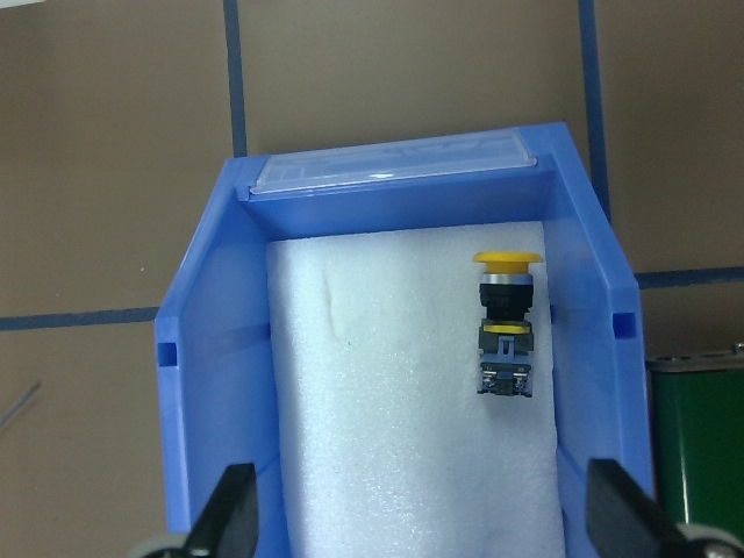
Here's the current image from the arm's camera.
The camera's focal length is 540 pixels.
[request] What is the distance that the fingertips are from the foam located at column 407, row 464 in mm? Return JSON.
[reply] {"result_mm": 176}
